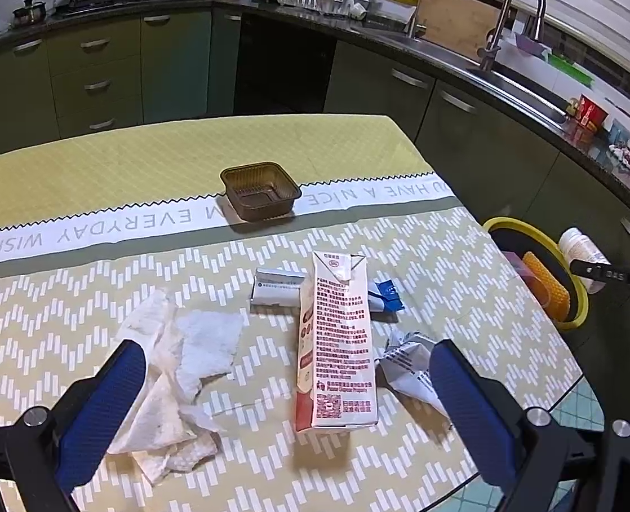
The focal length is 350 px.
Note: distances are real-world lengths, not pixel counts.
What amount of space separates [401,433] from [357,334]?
91 mm

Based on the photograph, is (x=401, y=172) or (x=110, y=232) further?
(x=401, y=172)

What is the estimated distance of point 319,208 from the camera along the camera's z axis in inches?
15.01

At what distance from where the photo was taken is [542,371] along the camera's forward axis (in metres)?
0.282

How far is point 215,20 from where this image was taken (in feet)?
4.767

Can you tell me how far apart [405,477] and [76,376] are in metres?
0.245

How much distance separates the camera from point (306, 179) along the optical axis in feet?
1.375

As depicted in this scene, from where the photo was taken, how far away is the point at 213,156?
1.325 ft

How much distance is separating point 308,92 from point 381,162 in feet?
3.117

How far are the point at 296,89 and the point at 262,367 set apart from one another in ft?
4.316

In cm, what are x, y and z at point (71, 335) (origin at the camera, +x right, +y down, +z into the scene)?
(-18.8, 6.4, 21.7)

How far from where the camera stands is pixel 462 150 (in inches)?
36.43

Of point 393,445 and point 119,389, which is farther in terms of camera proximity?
point 393,445

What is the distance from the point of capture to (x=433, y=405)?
0.228 meters

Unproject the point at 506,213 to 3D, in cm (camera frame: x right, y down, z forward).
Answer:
(56.1, -11.8, 89.9)

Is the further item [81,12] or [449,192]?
[81,12]

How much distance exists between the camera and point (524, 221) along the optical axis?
862 mm
